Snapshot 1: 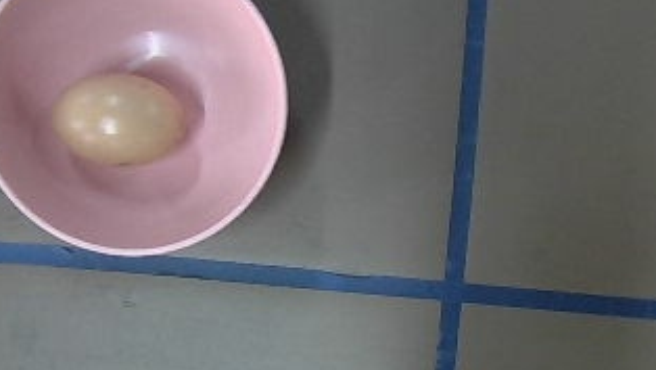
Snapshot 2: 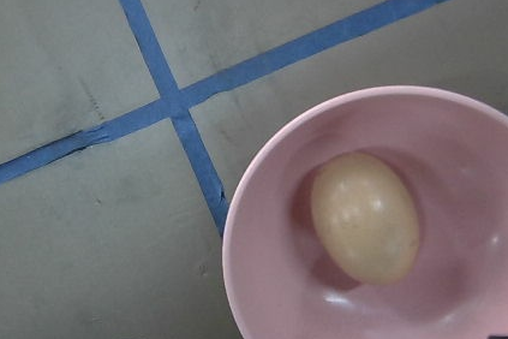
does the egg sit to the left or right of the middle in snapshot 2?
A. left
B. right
B
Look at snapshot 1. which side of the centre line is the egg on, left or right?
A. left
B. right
A
